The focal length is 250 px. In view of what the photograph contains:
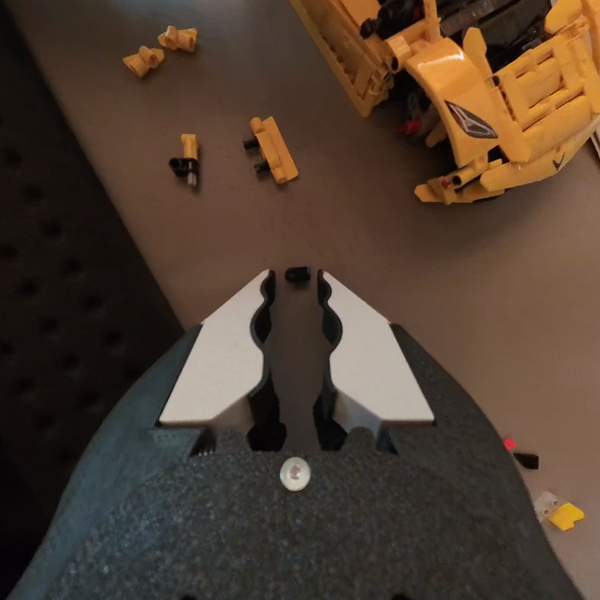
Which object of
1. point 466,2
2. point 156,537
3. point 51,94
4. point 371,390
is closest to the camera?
point 156,537

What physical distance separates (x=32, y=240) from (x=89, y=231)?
0.026 meters

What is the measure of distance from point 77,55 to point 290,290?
193mm

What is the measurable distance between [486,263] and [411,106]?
0.354 ft

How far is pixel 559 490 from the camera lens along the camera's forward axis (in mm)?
161

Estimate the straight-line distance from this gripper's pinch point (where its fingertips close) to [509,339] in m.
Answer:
0.143

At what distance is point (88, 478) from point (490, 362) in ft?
0.655

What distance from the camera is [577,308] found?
0.166m

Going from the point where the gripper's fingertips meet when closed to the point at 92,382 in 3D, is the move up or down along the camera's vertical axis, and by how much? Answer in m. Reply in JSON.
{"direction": "down", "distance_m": 0.058}

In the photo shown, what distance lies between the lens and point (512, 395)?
162 mm

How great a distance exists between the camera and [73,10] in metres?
0.154

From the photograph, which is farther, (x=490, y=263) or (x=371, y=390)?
(x=490, y=263)

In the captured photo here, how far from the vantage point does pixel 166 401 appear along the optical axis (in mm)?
67

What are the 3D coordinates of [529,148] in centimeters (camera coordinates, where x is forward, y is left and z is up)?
(12.8, -11.7, 7.7)

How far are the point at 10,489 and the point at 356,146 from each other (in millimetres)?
266

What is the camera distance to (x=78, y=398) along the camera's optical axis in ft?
0.422

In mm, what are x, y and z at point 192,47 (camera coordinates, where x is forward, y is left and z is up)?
(154, 66, 155)

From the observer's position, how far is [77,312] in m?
0.130

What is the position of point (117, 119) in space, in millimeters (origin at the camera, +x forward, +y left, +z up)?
(154, 112, 110)

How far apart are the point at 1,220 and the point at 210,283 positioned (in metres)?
0.105

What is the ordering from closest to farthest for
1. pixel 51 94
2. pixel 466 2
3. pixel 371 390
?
pixel 371 390, pixel 466 2, pixel 51 94

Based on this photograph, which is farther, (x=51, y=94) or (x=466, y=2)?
(x=51, y=94)

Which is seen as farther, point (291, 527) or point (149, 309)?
point (149, 309)

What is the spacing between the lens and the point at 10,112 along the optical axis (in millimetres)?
132

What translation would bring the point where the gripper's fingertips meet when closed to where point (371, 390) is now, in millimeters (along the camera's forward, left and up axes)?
(-82, -21, -40)

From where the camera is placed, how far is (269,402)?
81mm

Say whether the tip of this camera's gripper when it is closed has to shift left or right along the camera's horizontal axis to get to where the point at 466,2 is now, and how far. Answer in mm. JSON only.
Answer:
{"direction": "right", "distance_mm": 82}
